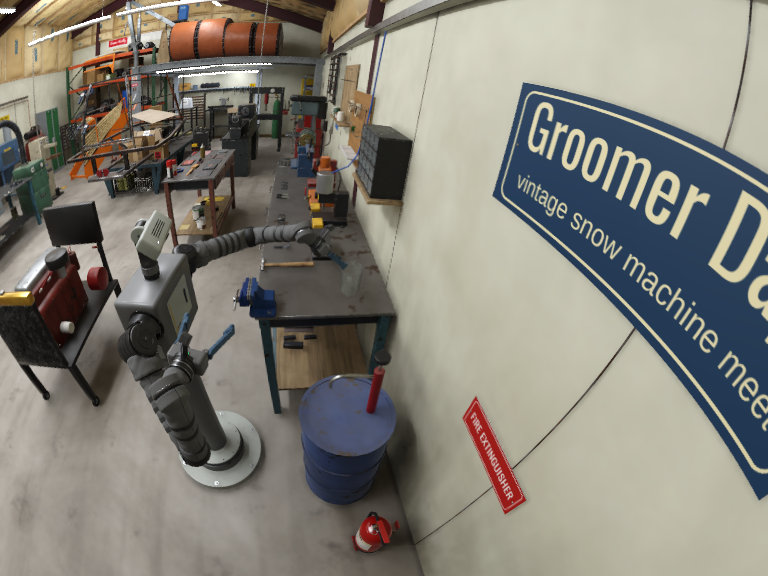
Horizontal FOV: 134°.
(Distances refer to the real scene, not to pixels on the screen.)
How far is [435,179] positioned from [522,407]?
0.859m

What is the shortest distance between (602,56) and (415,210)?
1.025 meters

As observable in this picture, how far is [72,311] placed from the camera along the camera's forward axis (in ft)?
5.139

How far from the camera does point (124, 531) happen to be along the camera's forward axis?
3.473ft

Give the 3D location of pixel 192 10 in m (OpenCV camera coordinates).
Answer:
(-5.145, -7.456, 5.474)

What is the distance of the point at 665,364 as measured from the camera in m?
0.374

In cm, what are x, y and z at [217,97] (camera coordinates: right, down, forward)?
(-471.0, -538.9, 736.9)

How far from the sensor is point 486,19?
74.2 centimetres

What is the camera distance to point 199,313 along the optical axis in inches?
101.83

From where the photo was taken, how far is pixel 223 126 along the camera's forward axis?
7623 mm

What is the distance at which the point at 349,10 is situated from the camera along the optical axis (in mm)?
2675

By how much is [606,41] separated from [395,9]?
1.723 metres

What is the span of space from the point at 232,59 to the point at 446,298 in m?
7.393

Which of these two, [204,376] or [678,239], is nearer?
[678,239]

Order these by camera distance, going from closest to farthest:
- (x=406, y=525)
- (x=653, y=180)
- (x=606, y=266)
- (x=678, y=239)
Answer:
(x=678, y=239), (x=653, y=180), (x=606, y=266), (x=406, y=525)

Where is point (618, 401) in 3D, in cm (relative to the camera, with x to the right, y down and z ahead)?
(42.1, 20.4, 46.0)

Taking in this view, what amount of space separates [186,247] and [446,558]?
170.4cm

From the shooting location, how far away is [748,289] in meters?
0.237

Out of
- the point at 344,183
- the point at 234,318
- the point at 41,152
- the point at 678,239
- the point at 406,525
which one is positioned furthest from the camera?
the point at 41,152

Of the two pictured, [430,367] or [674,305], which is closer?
[674,305]

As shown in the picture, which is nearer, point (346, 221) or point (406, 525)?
point (406, 525)

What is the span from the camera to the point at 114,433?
59.69 inches

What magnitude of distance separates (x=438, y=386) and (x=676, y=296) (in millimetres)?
953
